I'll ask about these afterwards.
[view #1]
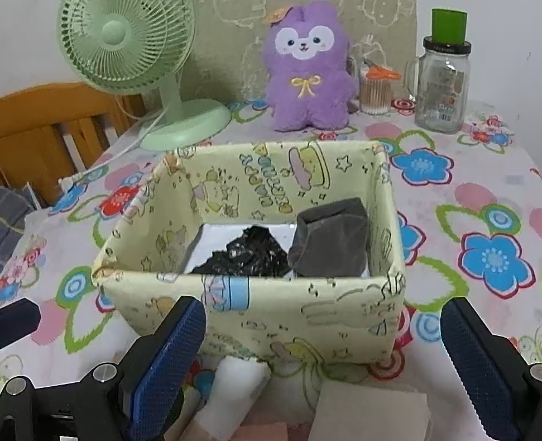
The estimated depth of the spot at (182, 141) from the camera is 533 millimeters.
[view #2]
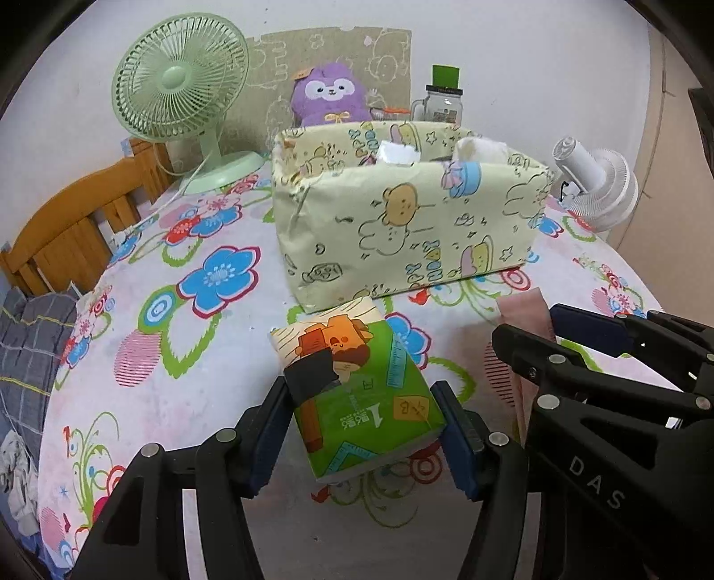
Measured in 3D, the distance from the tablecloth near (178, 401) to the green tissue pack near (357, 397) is 130 millimeters.
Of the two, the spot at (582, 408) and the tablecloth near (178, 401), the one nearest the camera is the spot at (582, 408).
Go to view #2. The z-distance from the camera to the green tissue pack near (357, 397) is 99 millimeters.
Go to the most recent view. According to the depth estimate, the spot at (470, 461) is 67 millimeters from the camera.
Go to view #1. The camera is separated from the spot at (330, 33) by 467 millimeters.
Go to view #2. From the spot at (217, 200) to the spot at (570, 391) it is 434 millimeters.
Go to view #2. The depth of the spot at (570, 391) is 67 millimeters.
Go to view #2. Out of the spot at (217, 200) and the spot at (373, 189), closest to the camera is the spot at (373, 189).
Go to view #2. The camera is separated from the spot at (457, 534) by 96 millimeters.
